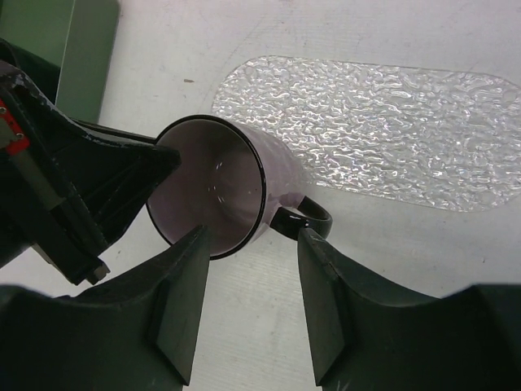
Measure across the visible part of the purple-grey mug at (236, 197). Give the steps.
Real size ≈ 7.4 cm
Edges: (221, 119), (245, 243)
Size in the image = sqrt((245 - 221)^2 + (243 - 119)^2) = 126 px
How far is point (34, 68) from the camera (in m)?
0.323
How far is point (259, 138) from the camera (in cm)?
20.5
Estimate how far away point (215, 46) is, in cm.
33.6
